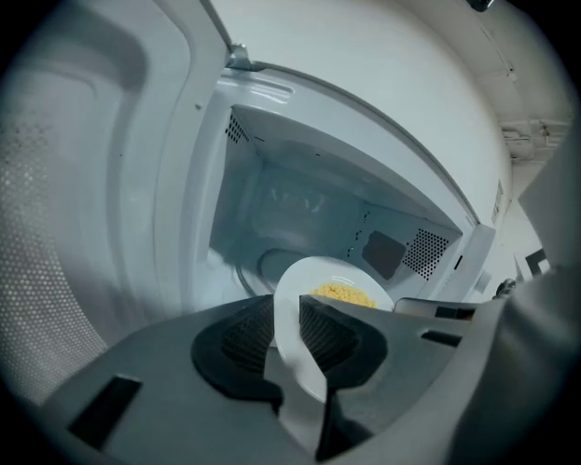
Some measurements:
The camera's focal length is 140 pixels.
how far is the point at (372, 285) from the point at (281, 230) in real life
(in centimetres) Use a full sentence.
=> As the crow flies, the point at (281, 230) to the point at (372, 285) is 26 centimeters.
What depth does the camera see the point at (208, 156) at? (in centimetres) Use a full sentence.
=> In camera coordinates, the point at (208, 156) has a depth of 7 centimeters.
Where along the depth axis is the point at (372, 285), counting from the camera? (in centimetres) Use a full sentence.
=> Measured from the camera, the point at (372, 285) is 15 centimeters away.
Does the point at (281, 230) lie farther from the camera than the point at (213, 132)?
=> yes
